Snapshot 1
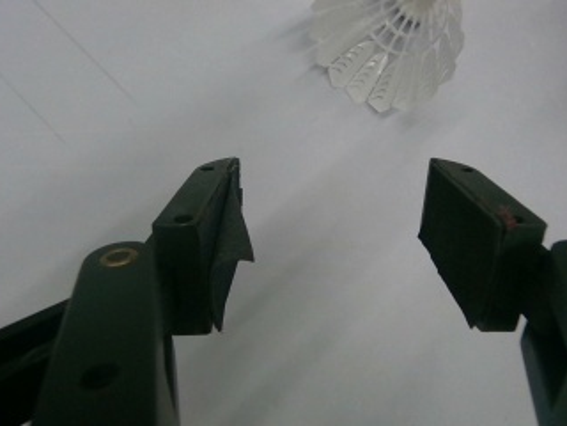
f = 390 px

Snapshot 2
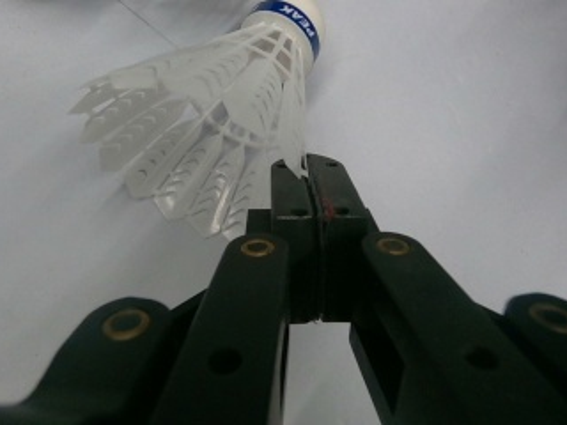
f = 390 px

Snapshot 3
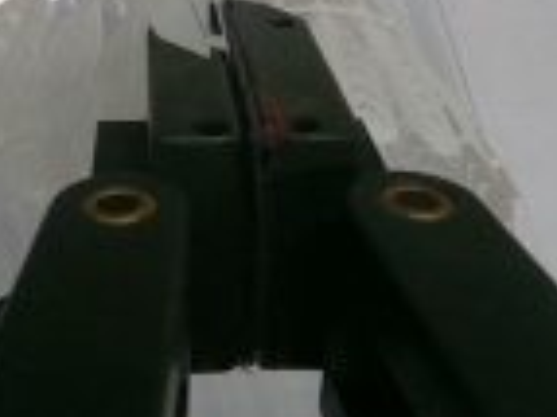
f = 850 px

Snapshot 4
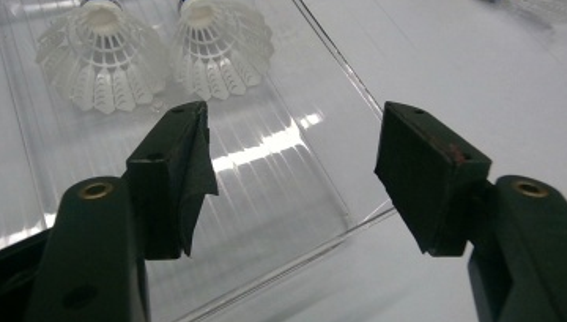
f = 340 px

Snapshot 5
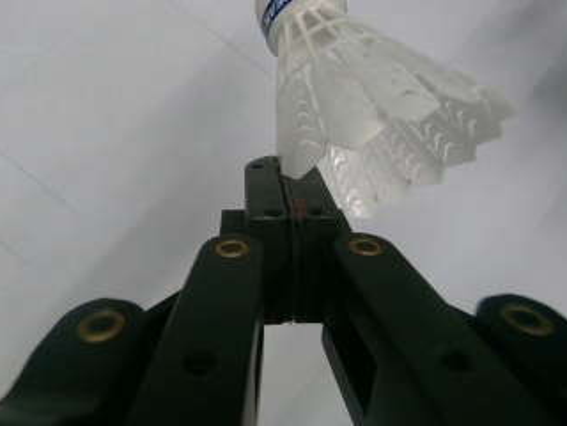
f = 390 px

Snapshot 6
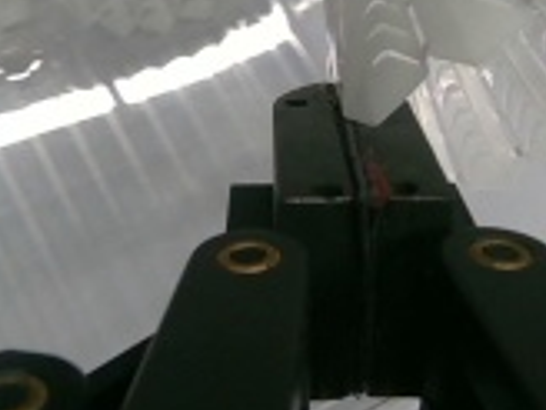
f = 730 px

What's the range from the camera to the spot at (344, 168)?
9.8 cm.
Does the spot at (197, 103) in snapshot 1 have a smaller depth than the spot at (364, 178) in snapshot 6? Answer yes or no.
No.
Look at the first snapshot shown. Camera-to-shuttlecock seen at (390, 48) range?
18.9 cm.
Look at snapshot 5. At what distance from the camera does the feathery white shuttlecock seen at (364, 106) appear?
10.1 cm.
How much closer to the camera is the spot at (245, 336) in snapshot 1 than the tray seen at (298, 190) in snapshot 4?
6.2 cm.
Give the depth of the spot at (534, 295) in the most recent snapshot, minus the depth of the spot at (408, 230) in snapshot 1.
-9.2 cm.
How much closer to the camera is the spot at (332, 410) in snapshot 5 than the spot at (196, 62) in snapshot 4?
4.5 cm.
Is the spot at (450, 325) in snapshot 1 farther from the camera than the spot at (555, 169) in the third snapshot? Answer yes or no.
No.
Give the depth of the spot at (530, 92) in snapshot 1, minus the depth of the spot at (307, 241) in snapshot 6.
10.5 cm.
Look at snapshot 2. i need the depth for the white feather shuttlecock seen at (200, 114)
10.1 cm.
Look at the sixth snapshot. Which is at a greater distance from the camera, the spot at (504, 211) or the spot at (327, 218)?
The spot at (504, 211).
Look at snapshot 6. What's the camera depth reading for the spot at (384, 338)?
9.1 cm.
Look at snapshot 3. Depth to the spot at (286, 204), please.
8.8 cm.
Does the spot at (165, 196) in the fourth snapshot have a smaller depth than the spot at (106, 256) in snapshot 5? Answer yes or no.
Yes.
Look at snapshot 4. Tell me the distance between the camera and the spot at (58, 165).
18.9 cm.
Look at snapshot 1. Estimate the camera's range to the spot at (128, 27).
17.3 cm.
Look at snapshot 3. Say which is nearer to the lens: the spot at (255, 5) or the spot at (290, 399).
The spot at (255, 5).
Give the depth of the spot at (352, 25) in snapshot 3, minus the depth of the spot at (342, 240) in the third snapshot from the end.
-5.6 cm.
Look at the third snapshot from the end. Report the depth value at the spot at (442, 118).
25.1 cm.
